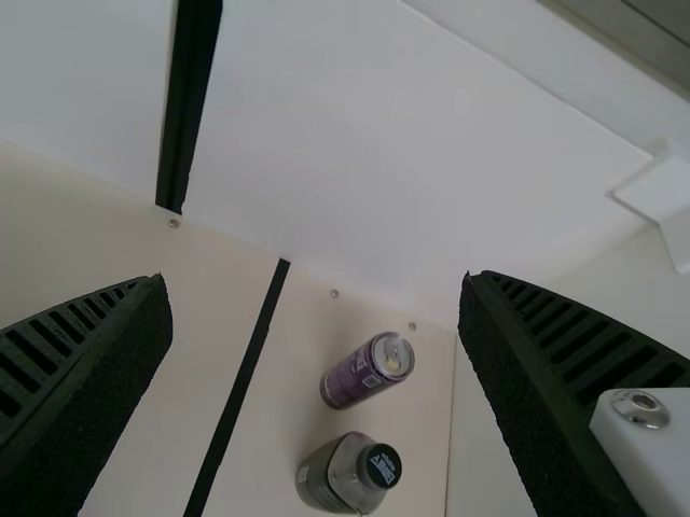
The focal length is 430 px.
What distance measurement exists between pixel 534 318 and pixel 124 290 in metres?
0.094

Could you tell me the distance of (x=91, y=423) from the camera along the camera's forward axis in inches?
2.96

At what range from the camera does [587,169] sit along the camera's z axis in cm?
42.5

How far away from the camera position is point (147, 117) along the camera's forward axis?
1.589 feet

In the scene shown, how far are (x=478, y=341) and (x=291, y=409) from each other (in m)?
0.479

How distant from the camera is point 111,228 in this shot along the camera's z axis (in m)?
0.559

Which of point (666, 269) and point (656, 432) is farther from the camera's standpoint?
point (666, 269)

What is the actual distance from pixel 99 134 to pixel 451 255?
0.474 meters

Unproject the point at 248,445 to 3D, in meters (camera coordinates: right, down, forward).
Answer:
(-0.115, 0.221, 0.496)

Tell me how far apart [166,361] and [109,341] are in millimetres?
466

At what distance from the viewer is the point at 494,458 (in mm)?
521

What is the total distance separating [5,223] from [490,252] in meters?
0.602

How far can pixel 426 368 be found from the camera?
2.148ft

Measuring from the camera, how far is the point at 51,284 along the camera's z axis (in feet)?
1.624

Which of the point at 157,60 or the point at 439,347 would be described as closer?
the point at 157,60

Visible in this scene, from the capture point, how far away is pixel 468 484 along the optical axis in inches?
21.35

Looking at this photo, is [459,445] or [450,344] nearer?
[459,445]

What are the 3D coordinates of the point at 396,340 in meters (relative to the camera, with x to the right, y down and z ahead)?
(0.056, 0.093, 0.474)

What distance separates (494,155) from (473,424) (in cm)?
36.6

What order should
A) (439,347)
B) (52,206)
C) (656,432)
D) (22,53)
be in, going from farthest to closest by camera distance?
(439,347) → (52,206) → (22,53) → (656,432)

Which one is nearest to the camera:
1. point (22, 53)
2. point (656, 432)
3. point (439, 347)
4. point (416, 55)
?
point (656, 432)

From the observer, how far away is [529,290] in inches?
3.89

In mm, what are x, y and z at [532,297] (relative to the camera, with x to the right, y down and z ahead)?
(43, 9, 98)
